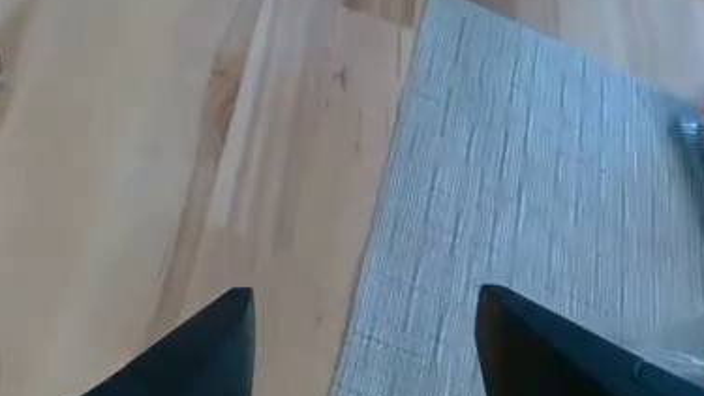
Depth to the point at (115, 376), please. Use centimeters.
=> 7.1
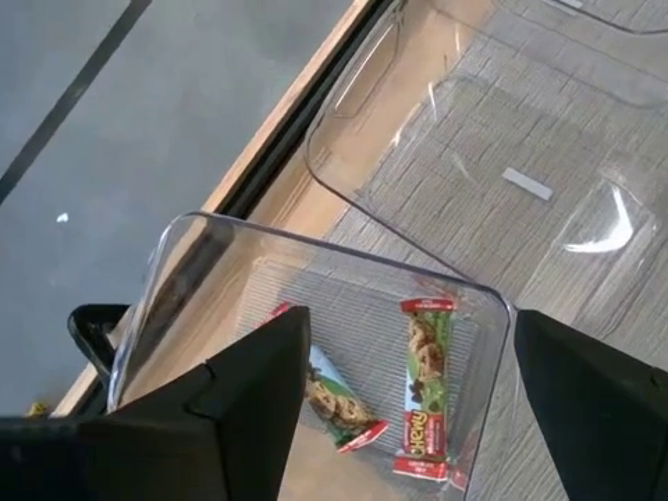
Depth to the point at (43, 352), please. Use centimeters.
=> 152.5
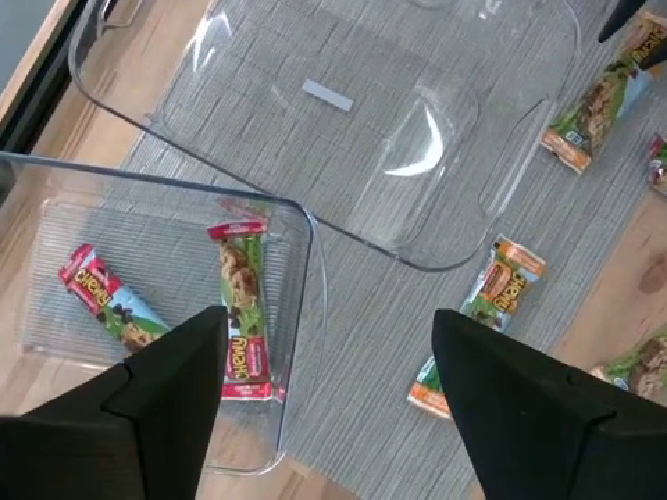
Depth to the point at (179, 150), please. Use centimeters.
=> 34.4
